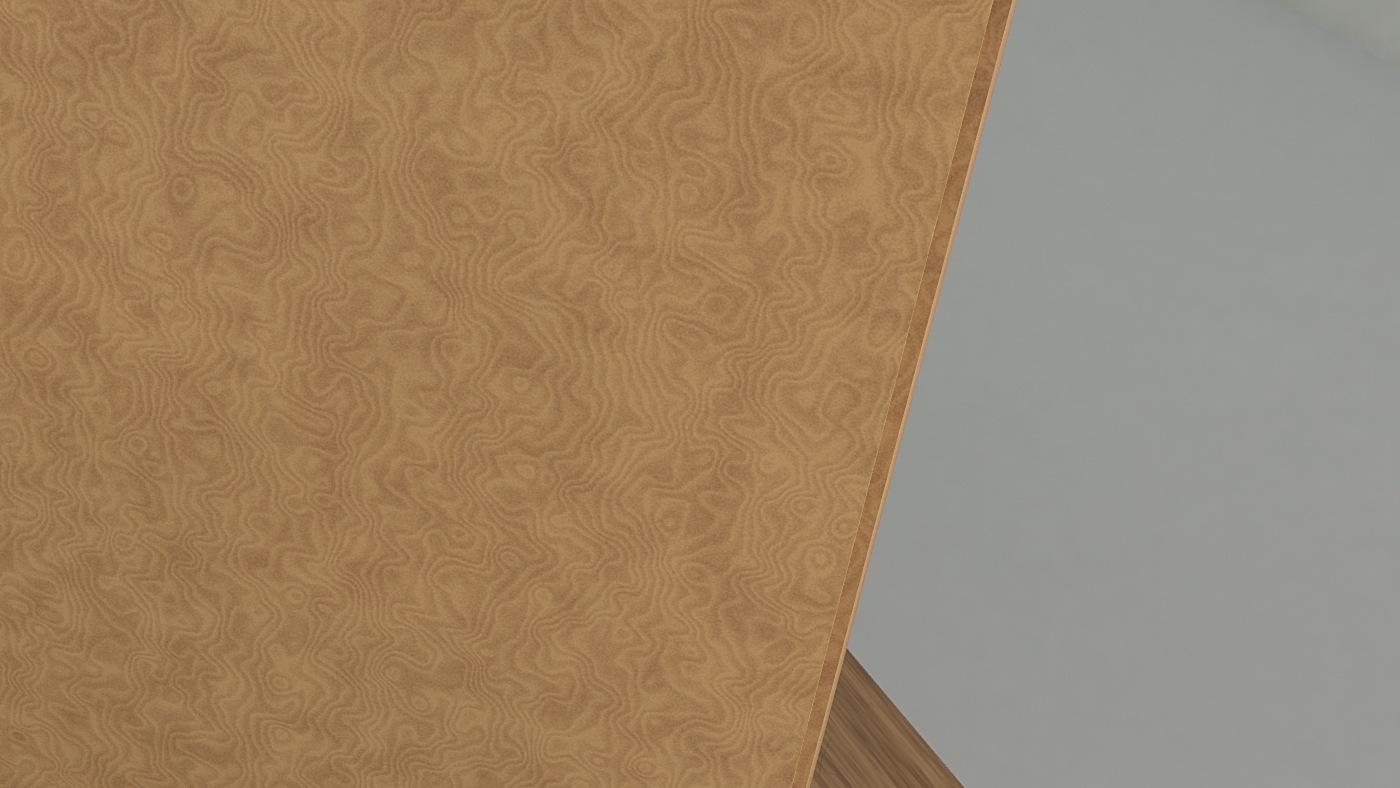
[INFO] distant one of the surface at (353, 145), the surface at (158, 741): The surface at (158, 741).
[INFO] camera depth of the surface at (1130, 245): 288.4 cm.
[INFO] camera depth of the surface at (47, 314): 55.0 cm.
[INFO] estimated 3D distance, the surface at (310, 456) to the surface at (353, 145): 9.1 cm.
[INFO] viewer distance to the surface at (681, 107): 47.4 cm.
